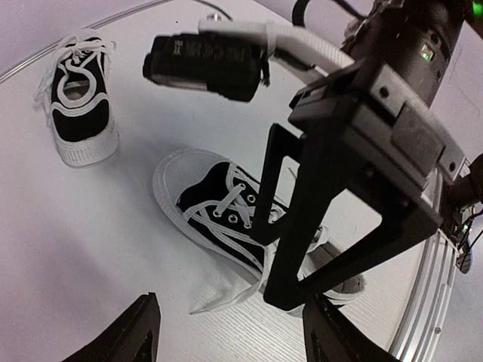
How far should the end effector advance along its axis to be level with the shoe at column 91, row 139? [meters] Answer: I'd say 0.165 meters.
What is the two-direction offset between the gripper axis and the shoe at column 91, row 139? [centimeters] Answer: Move the gripper 14.8 centimeters left and 2.1 centimeters up.
